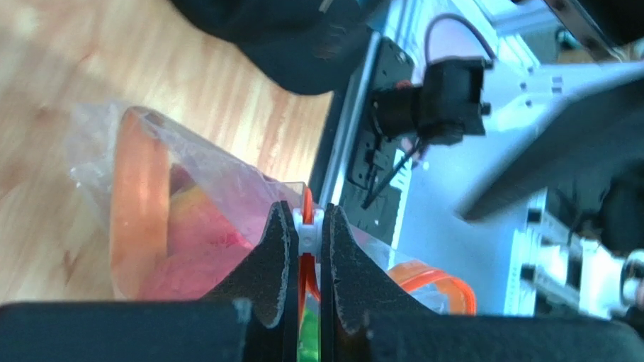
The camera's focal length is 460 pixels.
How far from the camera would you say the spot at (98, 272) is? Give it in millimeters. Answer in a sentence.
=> From where the picture was taken, the spot at (98, 272) is about 350 mm away.
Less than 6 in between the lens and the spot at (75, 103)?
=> No
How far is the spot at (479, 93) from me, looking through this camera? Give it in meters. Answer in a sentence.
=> The range from the camera to the spot at (479, 93) is 0.461 m.
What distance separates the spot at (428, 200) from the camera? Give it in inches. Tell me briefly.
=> The spot at (428, 200) is at a depth of 25.9 in.
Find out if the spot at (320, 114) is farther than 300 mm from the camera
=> Yes
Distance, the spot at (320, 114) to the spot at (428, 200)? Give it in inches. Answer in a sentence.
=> A straight line from the spot at (320, 114) to the spot at (428, 200) would be 9.1 in long.
